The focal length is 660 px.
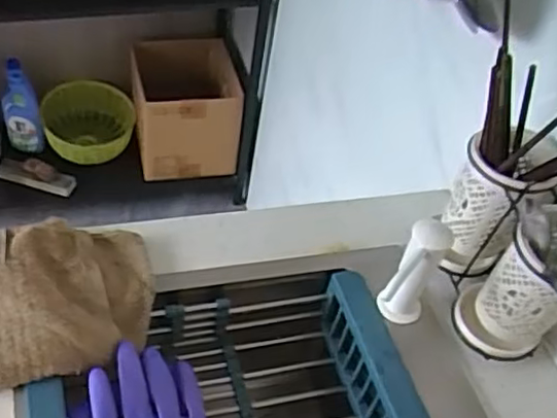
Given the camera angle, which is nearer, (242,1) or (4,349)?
(4,349)

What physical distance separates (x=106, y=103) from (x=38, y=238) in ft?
4.09

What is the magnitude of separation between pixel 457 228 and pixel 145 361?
343mm

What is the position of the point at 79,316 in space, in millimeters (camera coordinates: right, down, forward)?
(-185, 100, 594)

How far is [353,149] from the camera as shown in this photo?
152.3cm

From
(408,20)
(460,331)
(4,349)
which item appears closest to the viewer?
(4,349)

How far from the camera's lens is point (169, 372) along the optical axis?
0.63 metres

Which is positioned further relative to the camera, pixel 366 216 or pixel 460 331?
pixel 366 216

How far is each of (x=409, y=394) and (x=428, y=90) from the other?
2.823 feet

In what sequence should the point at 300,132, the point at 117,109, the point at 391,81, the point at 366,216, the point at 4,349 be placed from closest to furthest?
the point at 4,349
the point at 366,216
the point at 391,81
the point at 300,132
the point at 117,109

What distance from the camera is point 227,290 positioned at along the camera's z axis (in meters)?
0.69

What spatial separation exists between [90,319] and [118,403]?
0.08 meters

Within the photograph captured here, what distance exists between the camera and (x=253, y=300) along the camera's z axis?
2.327 feet

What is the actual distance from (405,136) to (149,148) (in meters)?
0.60

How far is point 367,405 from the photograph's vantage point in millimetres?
676

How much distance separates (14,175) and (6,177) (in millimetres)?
20

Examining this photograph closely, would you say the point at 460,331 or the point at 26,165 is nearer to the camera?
the point at 460,331

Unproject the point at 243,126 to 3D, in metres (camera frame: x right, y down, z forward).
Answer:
(-0.086, -0.196, 1.599)

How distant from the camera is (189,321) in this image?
688 mm

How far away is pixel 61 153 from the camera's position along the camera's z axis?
1658mm

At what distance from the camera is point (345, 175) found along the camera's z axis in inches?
61.33

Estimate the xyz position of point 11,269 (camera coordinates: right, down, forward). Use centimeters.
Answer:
(-25.0, 5.6, 59.7)

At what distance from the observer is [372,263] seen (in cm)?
75.2
